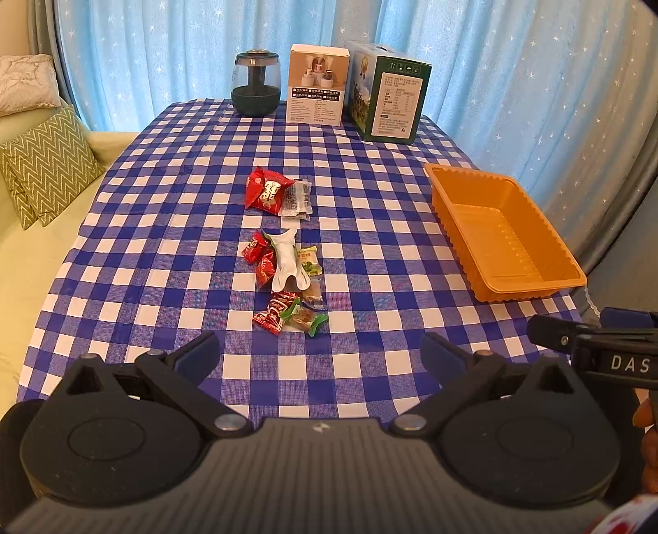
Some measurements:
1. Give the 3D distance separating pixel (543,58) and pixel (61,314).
Close to 1295 mm.
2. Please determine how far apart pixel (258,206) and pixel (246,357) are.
~237 mm
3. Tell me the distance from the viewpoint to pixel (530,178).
Roughly 955 mm from the viewpoint.
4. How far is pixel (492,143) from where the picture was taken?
899 mm from the camera.
